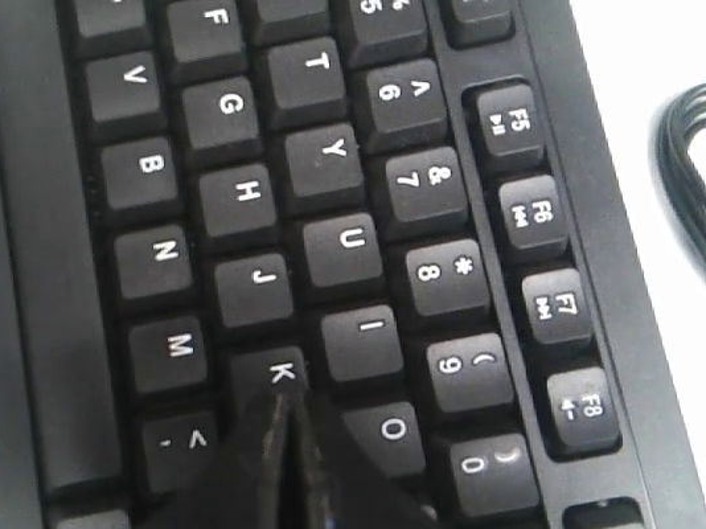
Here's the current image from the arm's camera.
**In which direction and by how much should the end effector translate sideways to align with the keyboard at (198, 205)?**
1.8 cm to the left, approximately.

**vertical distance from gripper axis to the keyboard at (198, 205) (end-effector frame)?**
Just 4.3 cm up.

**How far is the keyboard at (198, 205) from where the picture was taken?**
Approximately 13.3 cm.

